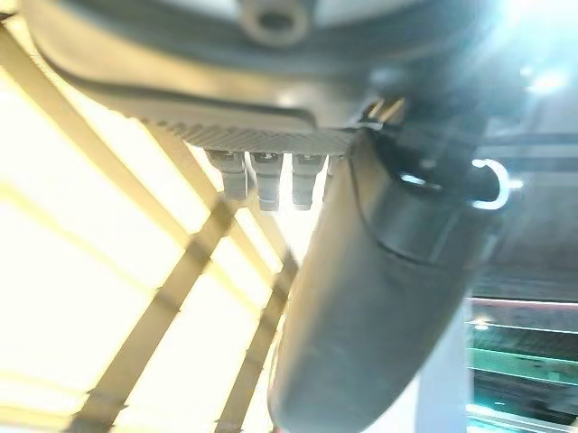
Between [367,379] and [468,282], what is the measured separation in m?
0.042

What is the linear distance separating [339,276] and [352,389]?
4.2cm

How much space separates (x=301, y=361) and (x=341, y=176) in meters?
0.059

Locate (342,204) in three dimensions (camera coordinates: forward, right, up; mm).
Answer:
(65, 10, 6)

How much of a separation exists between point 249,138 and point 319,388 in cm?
7.8

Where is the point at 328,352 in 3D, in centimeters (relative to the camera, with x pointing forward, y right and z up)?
(8.0, 0.8, -3.5)

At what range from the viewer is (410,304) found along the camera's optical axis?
0.066m

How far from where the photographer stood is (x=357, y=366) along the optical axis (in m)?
0.081

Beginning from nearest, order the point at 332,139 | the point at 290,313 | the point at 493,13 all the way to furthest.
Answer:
the point at 493,13
the point at 332,139
the point at 290,313

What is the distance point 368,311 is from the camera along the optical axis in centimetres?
6.9

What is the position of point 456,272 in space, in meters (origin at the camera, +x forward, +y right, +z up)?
(0.061, 0.034, -0.009)

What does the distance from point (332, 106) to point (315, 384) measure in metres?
0.081

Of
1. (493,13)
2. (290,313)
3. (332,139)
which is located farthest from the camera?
(290,313)

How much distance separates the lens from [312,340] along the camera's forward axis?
8.1 cm

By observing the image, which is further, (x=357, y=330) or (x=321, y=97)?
(x=357, y=330)

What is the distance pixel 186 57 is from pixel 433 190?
49 millimetres

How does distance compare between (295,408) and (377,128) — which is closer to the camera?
(377,128)

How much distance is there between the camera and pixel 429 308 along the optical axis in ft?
0.218

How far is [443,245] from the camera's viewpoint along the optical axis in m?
0.057

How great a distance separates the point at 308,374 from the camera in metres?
0.087

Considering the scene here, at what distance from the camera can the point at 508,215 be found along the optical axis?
0.060 meters

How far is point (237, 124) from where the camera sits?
0.202 ft

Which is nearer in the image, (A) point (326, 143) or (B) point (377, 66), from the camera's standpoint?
(B) point (377, 66)
